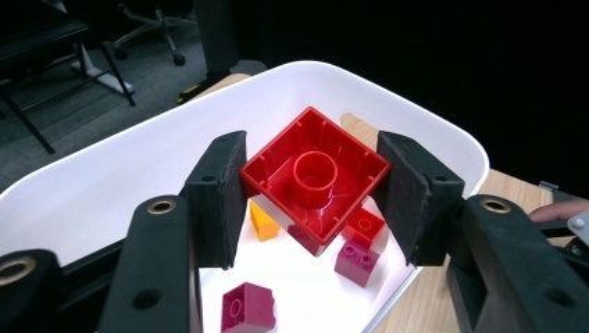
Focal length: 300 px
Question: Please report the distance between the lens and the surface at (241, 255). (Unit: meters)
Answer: About 0.291m.

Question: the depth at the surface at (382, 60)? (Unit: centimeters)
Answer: About 82.1cm.

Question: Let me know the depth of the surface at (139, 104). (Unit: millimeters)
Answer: About 1579mm.

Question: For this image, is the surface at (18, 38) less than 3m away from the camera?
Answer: Yes.

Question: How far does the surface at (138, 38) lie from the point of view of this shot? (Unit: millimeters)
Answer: About 2137mm.

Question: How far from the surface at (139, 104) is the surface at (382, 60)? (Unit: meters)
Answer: About 1.299m.

